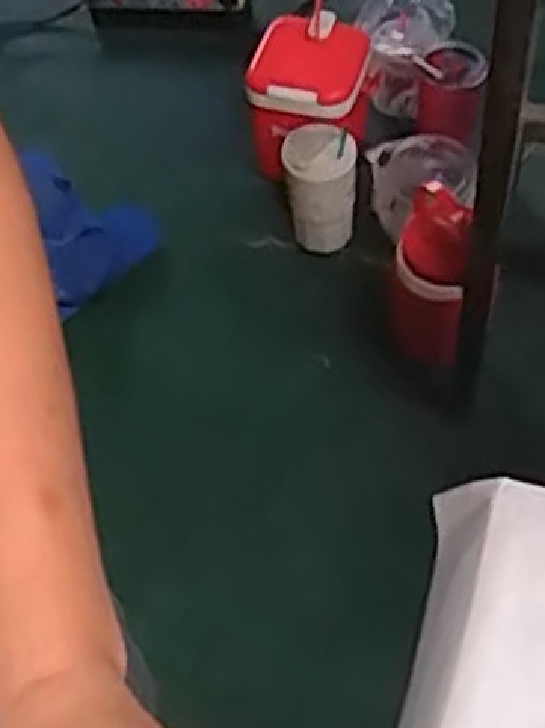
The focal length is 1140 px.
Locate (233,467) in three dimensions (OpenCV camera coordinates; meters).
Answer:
(-0.048, 0.127, 1.397)

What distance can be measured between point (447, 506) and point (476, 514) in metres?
0.024

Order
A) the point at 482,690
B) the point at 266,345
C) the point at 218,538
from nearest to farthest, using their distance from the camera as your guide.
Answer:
the point at 482,690
the point at 218,538
the point at 266,345

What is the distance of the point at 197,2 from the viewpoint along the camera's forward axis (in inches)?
74.96

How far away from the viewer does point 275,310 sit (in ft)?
5.135

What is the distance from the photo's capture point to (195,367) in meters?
1.520

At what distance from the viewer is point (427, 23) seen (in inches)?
63.76

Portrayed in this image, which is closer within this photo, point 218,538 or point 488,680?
point 488,680

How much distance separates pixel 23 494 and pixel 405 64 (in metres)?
1.378

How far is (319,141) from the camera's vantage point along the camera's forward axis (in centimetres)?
151.5

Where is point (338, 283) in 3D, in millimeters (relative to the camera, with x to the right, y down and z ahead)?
(92, -112, 1584)

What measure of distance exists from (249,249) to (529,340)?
42.6 cm

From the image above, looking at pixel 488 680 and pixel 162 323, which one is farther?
pixel 162 323

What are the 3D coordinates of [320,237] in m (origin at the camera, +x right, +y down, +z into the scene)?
(0.067, -0.175, 1.578)

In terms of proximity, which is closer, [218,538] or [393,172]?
[218,538]

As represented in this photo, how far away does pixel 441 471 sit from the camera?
130.5 cm

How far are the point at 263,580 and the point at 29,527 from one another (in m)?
0.971

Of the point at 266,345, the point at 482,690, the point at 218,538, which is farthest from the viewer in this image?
the point at 266,345

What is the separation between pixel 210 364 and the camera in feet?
4.989

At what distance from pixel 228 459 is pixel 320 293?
0.956 ft

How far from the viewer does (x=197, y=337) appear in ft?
5.099

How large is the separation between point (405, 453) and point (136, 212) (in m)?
0.590

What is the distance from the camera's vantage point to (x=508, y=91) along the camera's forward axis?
1.047 m
